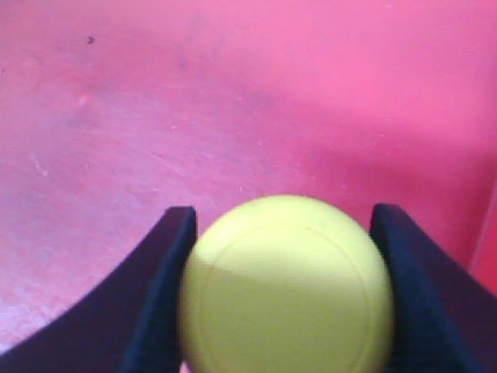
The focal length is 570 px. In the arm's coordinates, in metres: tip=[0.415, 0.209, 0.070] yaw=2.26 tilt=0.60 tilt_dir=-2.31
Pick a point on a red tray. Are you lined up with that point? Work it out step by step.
Red tray: at (355, 27)
Where the gripper would land, going straight down: (283, 251)
Error right in the picture: about 0.020 m
Error up in the picture: about 0.081 m
Picture right, in the arm's axes = (cos(yaw), sin(yaw)) = (cos(2.26), sin(2.26)) = (-0.636, 0.772)
Picture up, in the arm's axes = (-sin(yaw), cos(yaw)) = (-0.772, -0.636)
Move = error right * picture right + error up * picture up = 0.020 * (-0.636, 0.772) + 0.081 * (-0.772, -0.636) = (-0.075, -0.036) m
Target = tip + move = (0.415, 0.209) + (-0.075, -0.036) = (0.340, 0.173) m
Distance to move = sqrt((-0.075)^2 + (-0.036)^2) = 0.083 m
Lined up (within 0.02 m)? 0.083 >= 0.02, so no
